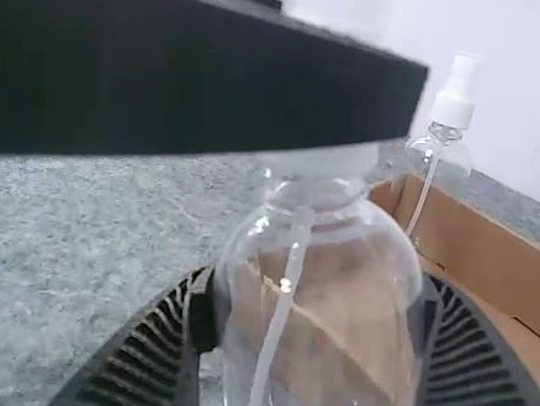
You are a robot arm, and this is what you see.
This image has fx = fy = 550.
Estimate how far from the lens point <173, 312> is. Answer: About 11.4 cm.
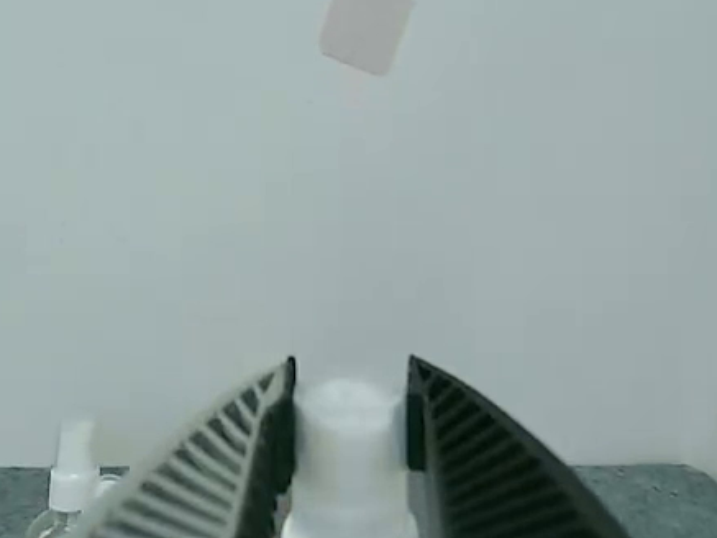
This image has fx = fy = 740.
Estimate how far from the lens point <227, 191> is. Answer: About 52.6 cm.
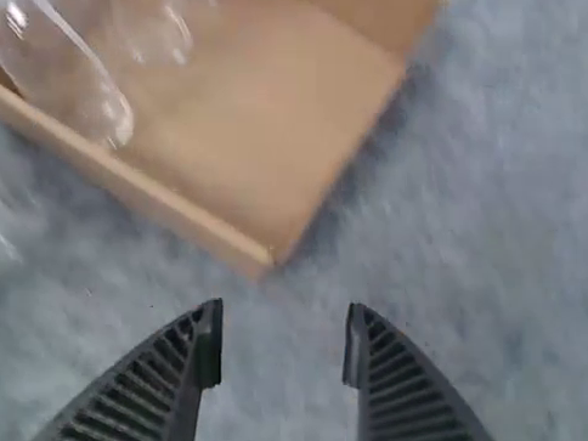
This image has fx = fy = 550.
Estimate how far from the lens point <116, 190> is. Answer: About 24.3 cm.
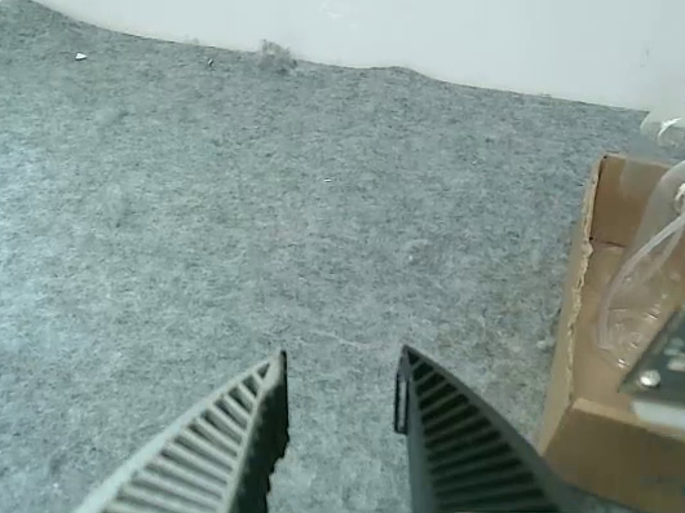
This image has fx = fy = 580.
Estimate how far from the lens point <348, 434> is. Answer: About 23.1 cm.
